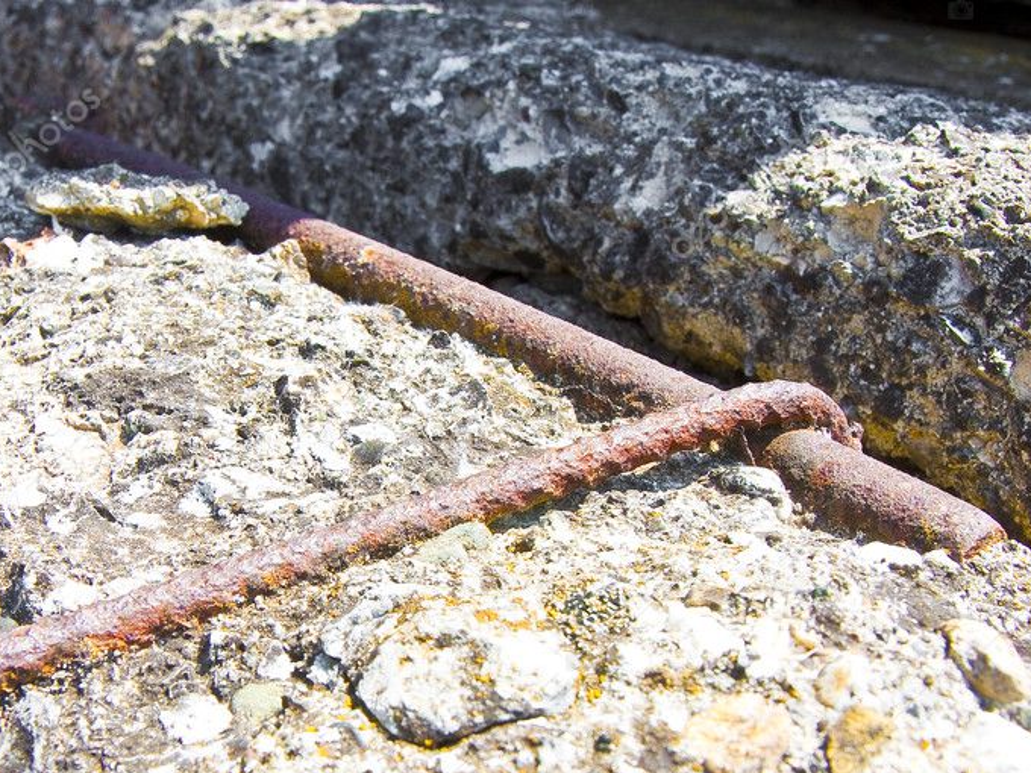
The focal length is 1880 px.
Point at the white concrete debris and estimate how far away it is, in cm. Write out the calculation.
Position in the image: (463, 670)
Edges: (354, 681), (576, 661)
Apparent span = sqrt((576 - 354)**2 + (681 - 661)**2) = 223 px
Physical span ~ 3.6 cm
Distance from the camera = focal length * physical span / apparent span = 1880 * 3.6 / 223 = 30.3 cm
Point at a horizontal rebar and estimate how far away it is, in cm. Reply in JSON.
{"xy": [329, 553], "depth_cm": 32.6}
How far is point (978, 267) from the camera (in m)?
0.38
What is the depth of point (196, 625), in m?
0.32
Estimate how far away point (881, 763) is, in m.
0.28
